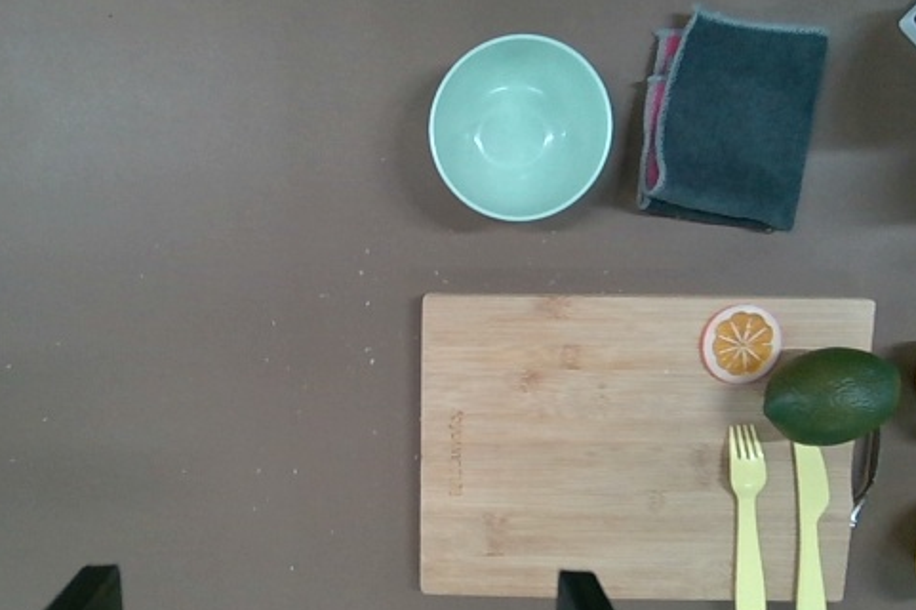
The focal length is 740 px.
What distance separates the green bowl located at column 518, row 121 from the camera? Use m. Reply in plain English. About 0.522 meters from the camera.
What distance separates the orange slice from the camera? Use m. Reply in plain English. About 0.536 meters from the camera.
What distance separates the wooden cutting board from the camera? Use m. Reply in plain English. About 0.554 meters from the camera.
What distance separates the yellow knife from the camera? Use m. Reply in plain English. About 0.550 meters from the camera.
Determine whether the orange slice is narrower than 0.1 meters. True or false? true
Give your best guess for how wide the green bowl located at column 518, row 121 is. Use m. Reply in plain English. 0.121 meters
